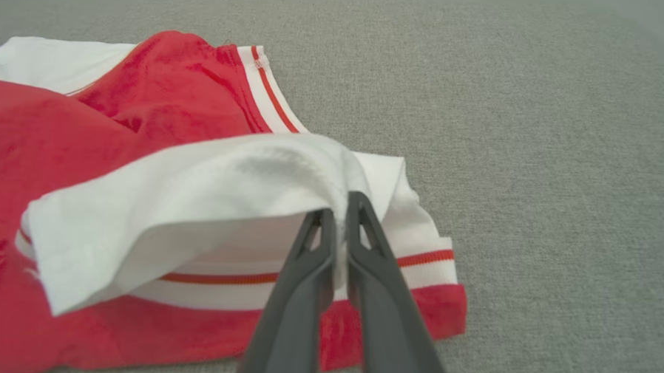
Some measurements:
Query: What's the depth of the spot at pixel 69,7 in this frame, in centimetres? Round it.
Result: 31 centimetres
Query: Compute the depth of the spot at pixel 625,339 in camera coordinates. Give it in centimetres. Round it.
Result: 14 centimetres
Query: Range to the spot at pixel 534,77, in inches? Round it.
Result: 9 inches
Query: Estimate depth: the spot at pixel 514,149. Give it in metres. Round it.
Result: 0.20 metres
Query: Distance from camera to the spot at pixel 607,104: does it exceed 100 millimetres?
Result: yes
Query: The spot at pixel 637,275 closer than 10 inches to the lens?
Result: yes
